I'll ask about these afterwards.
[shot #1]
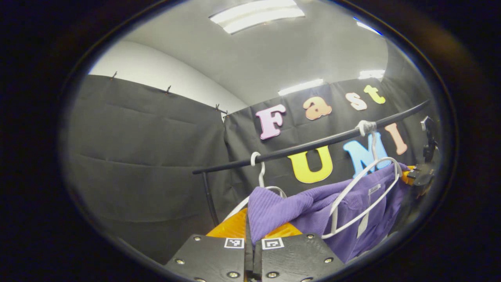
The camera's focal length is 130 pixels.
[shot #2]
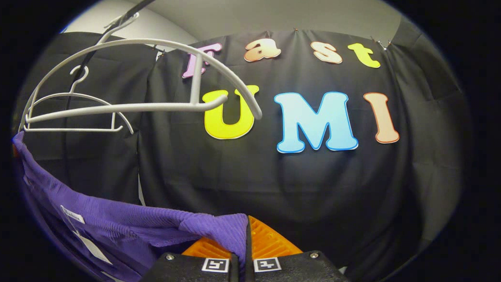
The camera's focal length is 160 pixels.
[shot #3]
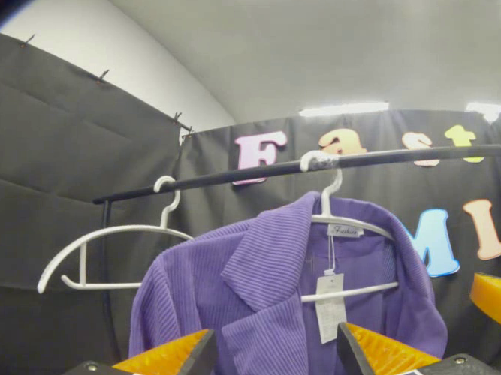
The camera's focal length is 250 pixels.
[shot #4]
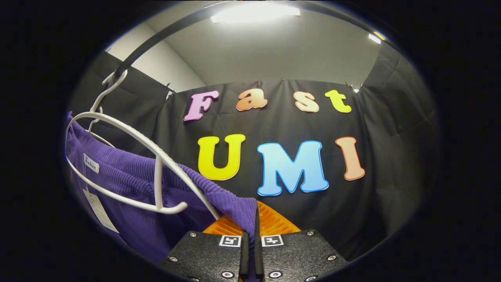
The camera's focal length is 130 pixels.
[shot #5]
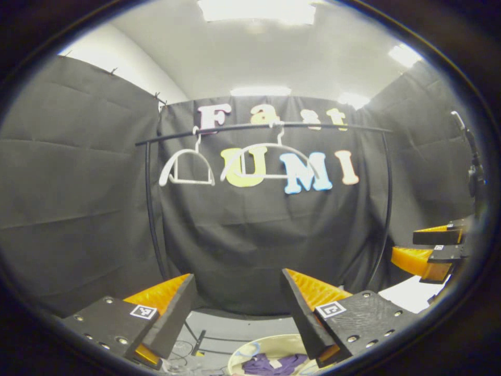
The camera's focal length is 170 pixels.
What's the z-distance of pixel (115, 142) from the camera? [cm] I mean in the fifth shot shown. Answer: It's about 76.6 cm away.
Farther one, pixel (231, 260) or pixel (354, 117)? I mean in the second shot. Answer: That's pixel (354, 117).
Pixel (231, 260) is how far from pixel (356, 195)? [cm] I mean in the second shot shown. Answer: I'd say 62.3 cm.
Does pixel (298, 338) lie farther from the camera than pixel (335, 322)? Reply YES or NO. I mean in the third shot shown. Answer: NO
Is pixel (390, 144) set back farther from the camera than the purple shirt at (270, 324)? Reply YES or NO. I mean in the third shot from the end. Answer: YES
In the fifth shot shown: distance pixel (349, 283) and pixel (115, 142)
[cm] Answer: That's roughly 215.3 cm.
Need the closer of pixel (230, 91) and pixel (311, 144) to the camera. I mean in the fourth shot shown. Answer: Pixel (311, 144) is closer to the camera.
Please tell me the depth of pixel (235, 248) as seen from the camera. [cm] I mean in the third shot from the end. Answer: About 21.4 cm.
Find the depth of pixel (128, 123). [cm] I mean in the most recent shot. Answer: About 88.4 cm from the camera.
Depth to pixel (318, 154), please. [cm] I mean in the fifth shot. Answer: It's roughly 113.0 cm from the lens.
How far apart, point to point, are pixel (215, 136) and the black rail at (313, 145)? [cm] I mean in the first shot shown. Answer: Approximately 107.6 cm.
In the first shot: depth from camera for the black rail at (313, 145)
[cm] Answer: It's 21.4 cm away.
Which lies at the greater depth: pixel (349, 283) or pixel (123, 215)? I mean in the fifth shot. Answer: That would be pixel (349, 283).
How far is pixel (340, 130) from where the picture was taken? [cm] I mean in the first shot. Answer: 77.1 cm or so.
